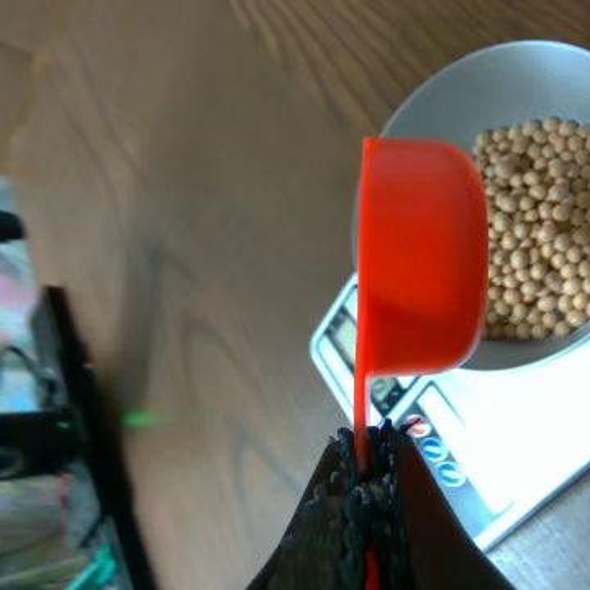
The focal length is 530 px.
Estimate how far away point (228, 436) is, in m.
0.401
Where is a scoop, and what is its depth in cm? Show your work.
Location: (423, 210)
Edges: (357, 303), (482, 306)
Size in pixels = √((482 − 357)² + (306 − 303)²) = 125 px
Physical size ≈ 2.7 cm
Depth = focal length × physical size ÷ size in pixels = 530 × 2.7 ÷ 125 = 11.4 cm
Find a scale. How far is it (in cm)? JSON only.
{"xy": [518, 425], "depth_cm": 23.5}
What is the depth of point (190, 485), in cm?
42.6
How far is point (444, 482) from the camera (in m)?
0.259
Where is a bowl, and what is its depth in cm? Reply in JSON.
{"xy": [521, 81], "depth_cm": 20.1}
